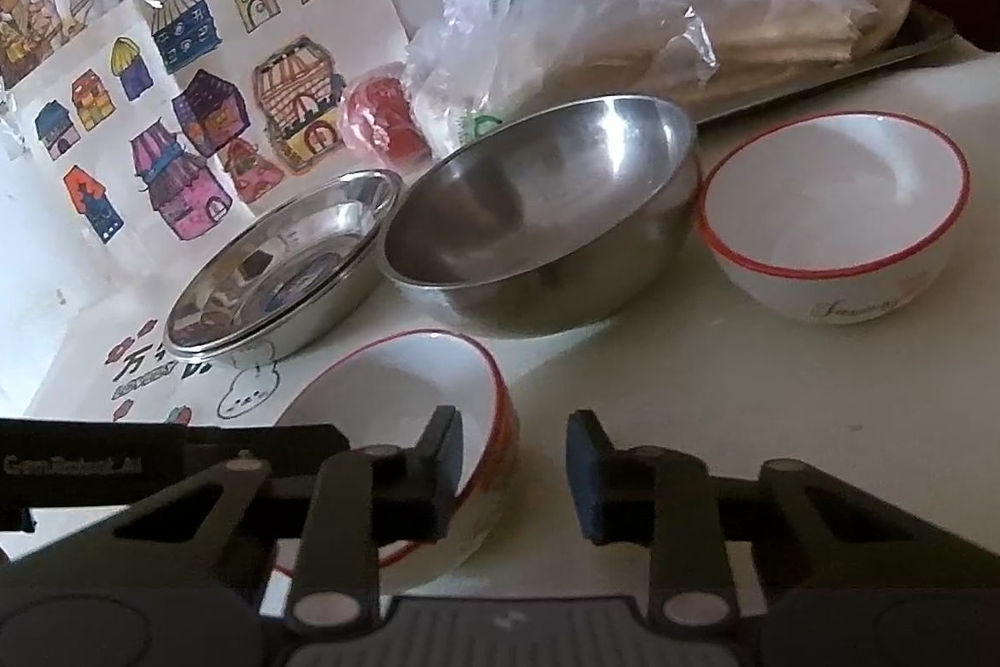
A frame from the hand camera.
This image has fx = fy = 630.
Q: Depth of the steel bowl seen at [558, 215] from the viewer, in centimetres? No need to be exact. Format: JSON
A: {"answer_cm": 25}
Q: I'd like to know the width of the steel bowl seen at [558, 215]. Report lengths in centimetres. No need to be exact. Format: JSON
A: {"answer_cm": 11}
